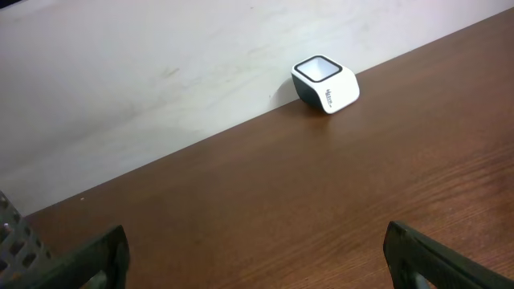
How far is the grey basket at <26, 255> from the end effector fingertips? Answer in centimetres. Digits only.
37.0
